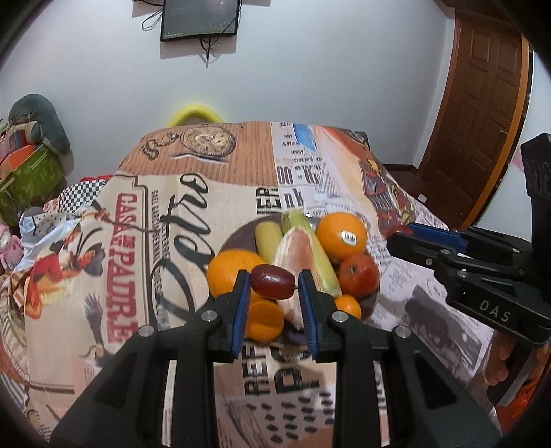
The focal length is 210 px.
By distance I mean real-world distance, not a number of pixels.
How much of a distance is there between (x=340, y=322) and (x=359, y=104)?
1632 mm

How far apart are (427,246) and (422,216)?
0.314 metres

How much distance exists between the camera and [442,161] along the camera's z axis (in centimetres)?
152.5

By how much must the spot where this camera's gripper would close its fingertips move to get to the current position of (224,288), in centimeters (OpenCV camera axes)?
(-4.6, 2.4, 4.8)

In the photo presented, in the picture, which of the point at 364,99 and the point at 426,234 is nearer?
the point at 426,234

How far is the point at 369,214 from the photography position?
33.9 centimetres

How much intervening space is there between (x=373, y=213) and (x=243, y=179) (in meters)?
0.246

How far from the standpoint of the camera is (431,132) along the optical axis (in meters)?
1.556

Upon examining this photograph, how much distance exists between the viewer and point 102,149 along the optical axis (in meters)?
0.924

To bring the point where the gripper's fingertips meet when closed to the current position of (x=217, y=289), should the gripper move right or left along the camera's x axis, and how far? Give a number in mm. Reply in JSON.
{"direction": "left", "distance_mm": 53}

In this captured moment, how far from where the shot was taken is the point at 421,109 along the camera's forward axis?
144.5 centimetres

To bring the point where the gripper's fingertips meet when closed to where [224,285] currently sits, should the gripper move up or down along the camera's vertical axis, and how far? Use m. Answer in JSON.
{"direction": "down", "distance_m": 0.022}

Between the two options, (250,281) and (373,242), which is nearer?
(250,281)

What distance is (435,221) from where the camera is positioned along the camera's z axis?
0.355m

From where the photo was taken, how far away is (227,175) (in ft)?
1.288

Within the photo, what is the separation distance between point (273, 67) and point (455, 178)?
1.804 metres

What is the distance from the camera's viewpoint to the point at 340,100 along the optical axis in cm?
124.2

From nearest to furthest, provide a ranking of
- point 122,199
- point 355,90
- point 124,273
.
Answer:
point 124,273, point 122,199, point 355,90

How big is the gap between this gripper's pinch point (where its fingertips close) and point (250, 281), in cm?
2.0

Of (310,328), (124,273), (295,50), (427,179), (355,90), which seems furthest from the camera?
(427,179)

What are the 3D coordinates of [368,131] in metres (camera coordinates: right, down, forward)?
(0.749, -0.735, 1.485)

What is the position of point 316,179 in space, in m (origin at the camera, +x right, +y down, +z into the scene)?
(0.083, -0.088, 0.430)

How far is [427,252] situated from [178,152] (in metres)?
0.433

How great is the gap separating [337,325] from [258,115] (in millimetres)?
1313

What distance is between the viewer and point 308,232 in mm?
226

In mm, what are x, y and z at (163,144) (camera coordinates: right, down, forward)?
(-242, -166, 388)

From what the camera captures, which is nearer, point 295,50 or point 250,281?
point 250,281
